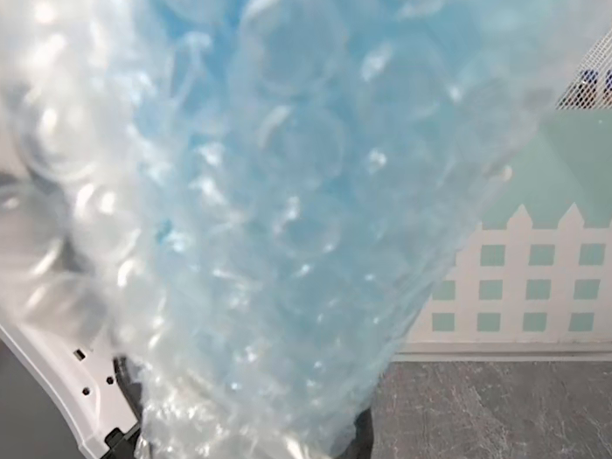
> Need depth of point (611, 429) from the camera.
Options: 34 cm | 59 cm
59 cm
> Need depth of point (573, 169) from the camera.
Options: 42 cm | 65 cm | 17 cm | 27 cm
65 cm
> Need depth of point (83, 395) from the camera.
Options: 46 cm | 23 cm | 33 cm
46 cm
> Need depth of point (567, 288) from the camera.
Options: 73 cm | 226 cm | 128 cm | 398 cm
73 cm
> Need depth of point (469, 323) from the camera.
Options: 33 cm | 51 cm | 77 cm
77 cm
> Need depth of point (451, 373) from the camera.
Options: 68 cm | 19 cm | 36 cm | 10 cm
68 cm
